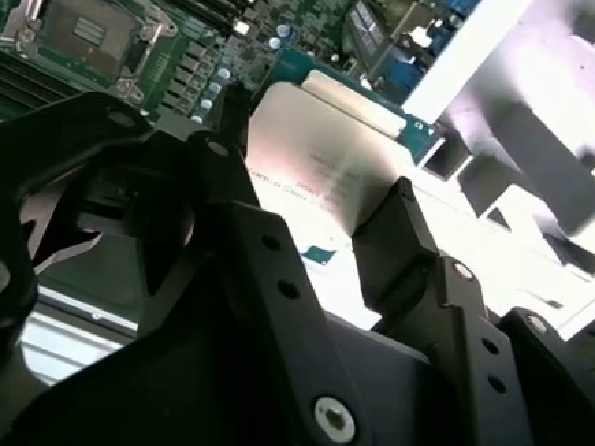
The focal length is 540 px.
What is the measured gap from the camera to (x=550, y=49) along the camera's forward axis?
0.387 metres

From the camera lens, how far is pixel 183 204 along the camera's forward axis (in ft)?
0.353

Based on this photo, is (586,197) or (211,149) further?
(586,197)

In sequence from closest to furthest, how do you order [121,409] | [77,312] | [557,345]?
[121,409] → [557,345] → [77,312]

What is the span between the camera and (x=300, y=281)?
87 millimetres

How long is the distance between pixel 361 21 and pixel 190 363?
0.280 meters

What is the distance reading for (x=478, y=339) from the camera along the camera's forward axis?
0.328ft

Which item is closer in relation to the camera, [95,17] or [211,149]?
[211,149]

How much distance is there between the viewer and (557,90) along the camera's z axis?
1.328 feet

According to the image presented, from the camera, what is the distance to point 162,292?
0.333 feet

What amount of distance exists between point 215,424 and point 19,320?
27mm

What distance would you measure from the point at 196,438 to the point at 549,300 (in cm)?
54.0

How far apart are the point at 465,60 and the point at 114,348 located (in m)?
0.226

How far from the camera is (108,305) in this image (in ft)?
0.942

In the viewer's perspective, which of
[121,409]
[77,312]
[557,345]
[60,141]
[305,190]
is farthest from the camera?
[77,312]

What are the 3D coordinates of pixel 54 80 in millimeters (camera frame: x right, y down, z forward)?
(-169, -99, 361)

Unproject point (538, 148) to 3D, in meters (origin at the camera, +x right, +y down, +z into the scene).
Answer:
(0.163, -0.051, 0.378)

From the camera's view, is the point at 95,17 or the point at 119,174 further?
the point at 95,17

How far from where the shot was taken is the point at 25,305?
6.6 cm

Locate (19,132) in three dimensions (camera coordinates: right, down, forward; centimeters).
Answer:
(-4.9, -1.6, 9.1)

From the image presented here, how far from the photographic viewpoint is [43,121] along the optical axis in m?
0.096
